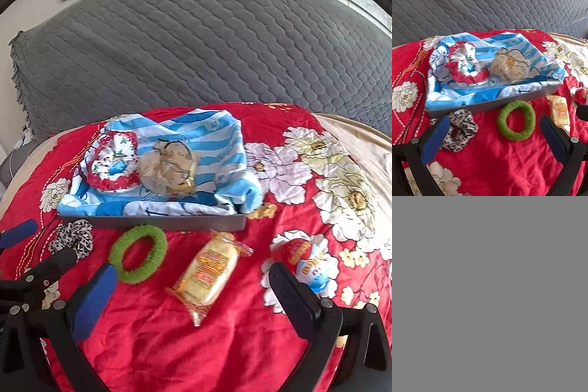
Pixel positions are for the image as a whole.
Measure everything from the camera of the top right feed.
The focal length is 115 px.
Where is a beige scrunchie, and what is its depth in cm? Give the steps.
Position in the image: (510, 66)
Opposite edges: (494, 58), (527, 74)
Apparent size = √((527 − 494)² + (74 − 58)²) = 37 px
Real size ≈ 8.1 cm
Depth = focal length × real size ÷ apparent size = 115 × 8.1 ÷ 37 = 25.2 cm
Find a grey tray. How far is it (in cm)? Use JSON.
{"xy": [492, 105], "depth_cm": 21.4}
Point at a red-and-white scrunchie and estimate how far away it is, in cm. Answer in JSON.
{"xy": [466, 67], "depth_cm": 23.0}
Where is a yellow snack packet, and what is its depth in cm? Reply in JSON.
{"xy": [560, 111], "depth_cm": 20.4}
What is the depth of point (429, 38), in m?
0.43
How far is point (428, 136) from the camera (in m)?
0.07
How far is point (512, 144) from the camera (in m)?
0.18
